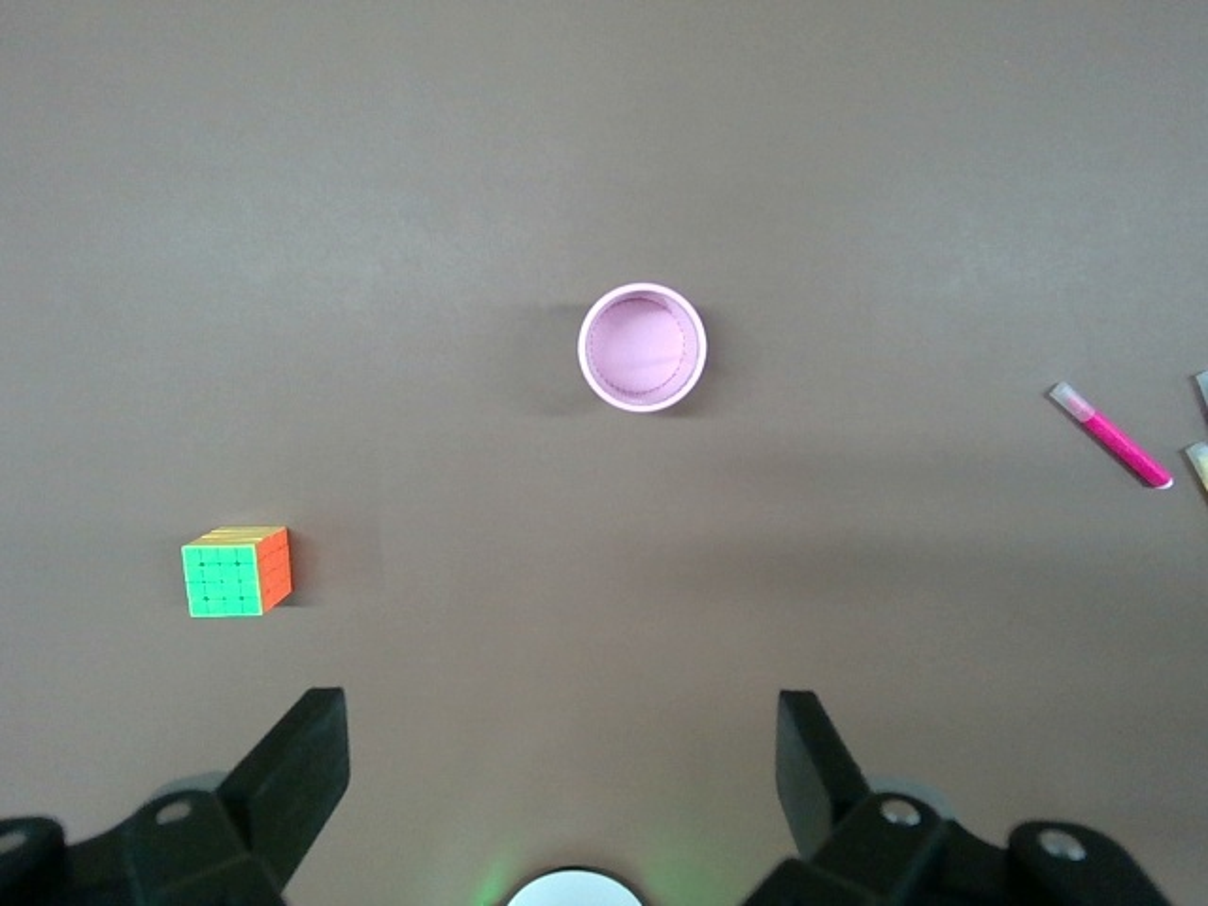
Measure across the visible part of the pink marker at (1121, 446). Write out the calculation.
True size: about 13.4 cm
Opposite edges: (1055, 386), (1167, 487)
Size in the image = sqrt((1167 - 1055)^2 + (487 - 386)^2) = 151 px
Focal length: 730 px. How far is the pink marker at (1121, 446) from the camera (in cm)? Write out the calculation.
Depth = focal length * true size / size in the image = 730 * 13.4 / 151 = 64.8 cm
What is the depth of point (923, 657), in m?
0.656
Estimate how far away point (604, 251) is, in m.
0.597
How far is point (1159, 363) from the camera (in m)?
0.614
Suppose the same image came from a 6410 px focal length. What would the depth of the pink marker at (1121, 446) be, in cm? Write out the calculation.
Depth = focal length * true size / size in the image = 6410 * 13.4 / 151 = 568.8 cm
